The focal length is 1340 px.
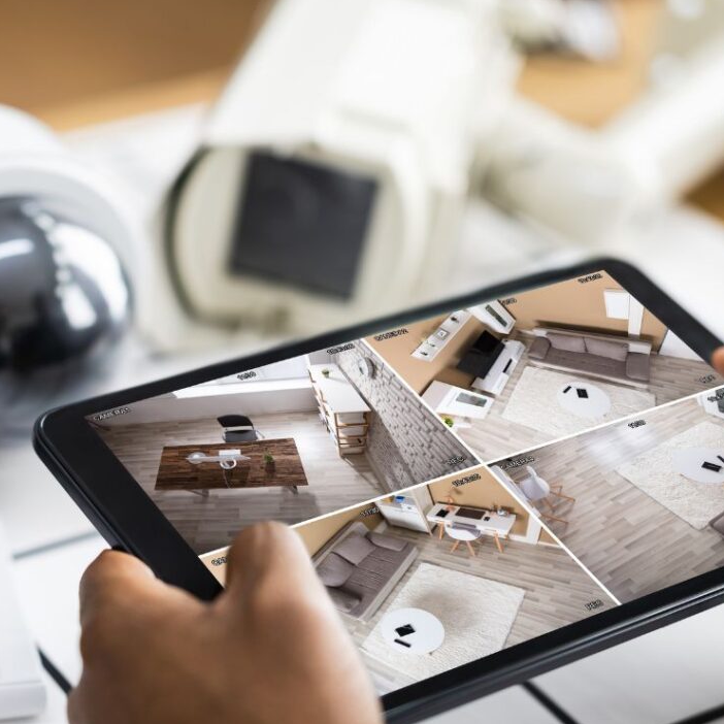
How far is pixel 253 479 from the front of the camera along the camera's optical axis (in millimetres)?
471

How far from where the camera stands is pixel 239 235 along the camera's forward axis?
0.72 meters

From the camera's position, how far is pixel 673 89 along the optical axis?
0.86m

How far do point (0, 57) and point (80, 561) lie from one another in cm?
158

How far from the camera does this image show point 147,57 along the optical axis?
2072mm

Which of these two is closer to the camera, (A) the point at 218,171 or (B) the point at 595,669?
(B) the point at 595,669

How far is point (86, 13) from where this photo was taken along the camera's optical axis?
2162 millimetres

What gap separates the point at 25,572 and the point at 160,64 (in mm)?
1577

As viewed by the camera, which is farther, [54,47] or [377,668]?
[54,47]

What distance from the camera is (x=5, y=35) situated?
2.08m

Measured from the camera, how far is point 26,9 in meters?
2.16

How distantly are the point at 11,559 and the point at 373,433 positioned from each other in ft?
0.66

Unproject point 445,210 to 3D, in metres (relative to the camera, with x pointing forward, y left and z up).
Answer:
(0.72, -0.04, 0.08)

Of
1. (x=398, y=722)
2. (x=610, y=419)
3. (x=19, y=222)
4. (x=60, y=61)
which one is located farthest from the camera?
(x=60, y=61)

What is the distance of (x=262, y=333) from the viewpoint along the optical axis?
0.75 meters

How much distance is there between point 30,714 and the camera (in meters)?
0.52

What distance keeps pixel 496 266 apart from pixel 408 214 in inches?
5.7

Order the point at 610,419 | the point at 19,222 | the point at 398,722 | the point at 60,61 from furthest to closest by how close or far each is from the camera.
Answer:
1. the point at 60,61
2. the point at 19,222
3. the point at 610,419
4. the point at 398,722

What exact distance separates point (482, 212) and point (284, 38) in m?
0.19

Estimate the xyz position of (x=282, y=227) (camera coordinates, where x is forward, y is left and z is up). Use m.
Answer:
(0.72, 0.04, 0.07)

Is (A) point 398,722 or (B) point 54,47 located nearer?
(A) point 398,722

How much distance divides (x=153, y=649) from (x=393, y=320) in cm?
20

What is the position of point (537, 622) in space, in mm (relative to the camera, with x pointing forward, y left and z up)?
(438, -57, -85)
